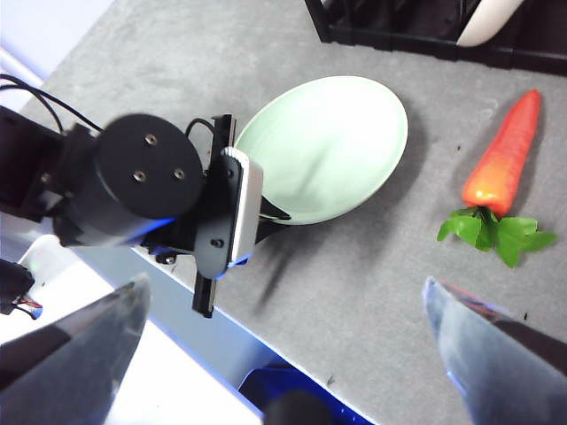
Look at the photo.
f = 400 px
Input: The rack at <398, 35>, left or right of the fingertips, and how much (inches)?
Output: 4.8 inches right
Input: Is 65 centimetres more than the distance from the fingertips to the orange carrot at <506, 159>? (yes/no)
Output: yes
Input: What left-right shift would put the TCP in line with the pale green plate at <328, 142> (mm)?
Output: 43 millimetres right
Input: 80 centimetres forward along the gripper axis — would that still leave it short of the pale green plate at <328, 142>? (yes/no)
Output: no
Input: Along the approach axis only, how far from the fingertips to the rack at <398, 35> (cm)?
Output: 37.7 centimetres
